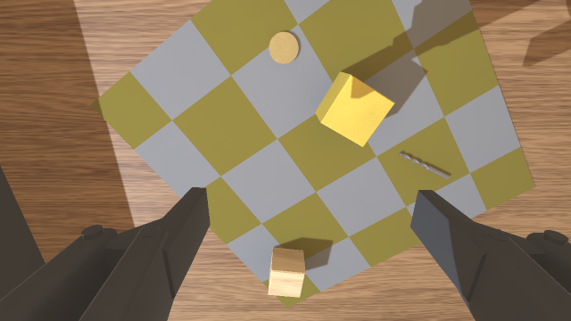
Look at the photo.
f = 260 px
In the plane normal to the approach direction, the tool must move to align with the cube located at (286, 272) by 1 centimeter to the left and 11 centimeters down.
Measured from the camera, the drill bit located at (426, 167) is 21 centimeters away.
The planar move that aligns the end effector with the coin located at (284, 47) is 1 centimeter to the left and 6 centimeters up.
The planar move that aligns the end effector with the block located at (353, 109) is 3 centimeters to the right and 3 centimeters up.
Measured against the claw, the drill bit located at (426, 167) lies right.
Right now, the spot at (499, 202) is 22 centimeters from the gripper tips.
